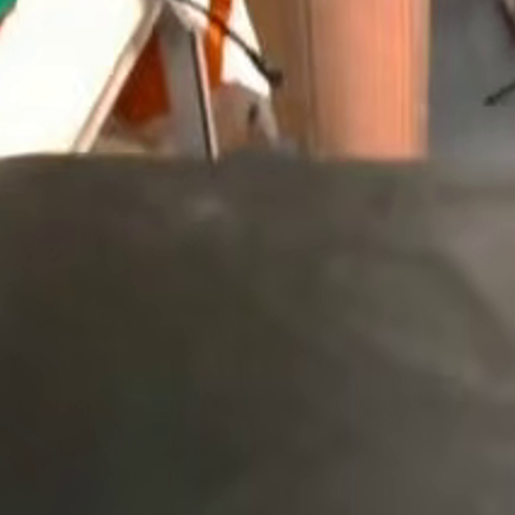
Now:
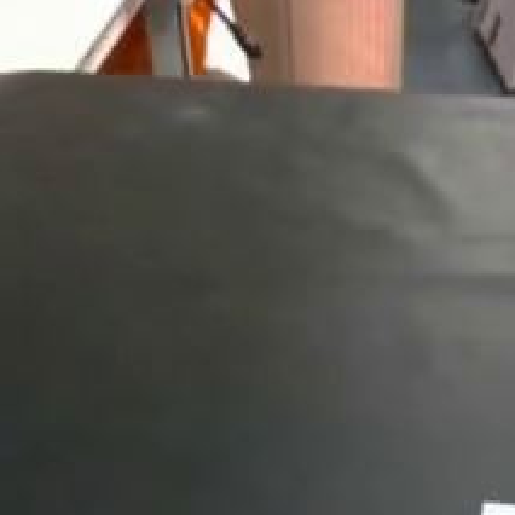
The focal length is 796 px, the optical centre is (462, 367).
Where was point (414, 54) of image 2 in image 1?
[438, 34]
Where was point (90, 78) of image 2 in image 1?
[94, 162]
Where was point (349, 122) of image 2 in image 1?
[384, 209]
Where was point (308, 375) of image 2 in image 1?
out of view
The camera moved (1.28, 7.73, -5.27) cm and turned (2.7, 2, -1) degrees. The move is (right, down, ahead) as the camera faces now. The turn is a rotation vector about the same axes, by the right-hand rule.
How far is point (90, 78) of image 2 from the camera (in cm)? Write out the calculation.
Match in image 1: (94, 162)
Lens distortion: small
With the camera's turn undone = (94, 162) rotated by (-2.7, -2, 1) degrees = (67, 192)
Parallax in y = 192 - 78 = 114 px
Pixels from centre = 192 - 367 = -175 px
Depth = (focal length · move down - pixels from centre · move ahead) / parallax = (796 · 7.73 - (-175) · (-5.27)) / 114 = (6153.08 - 922.25) / 114 = 5230.83 / 114 = 45.9 cm
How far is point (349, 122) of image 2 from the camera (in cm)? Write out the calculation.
Match in image 1: (384, 209)
Lens distortion: small
With the camera's turn undone = (384, 209) rotated by (-2.7, -2, 1) degrees = (359, 246)
Parallax in y = 246 - 122 = 124 px
Pixels from centre = 246 - 367 = -121 px
Depth = (focal length · move down - pixels from centre · move ahead) / parallax = (796 · 7.73 - (-121) · (-5.27)) / 124 = (6153.08 - 637.67) / 124 = 5515.41 / 124 = 44.5 cm
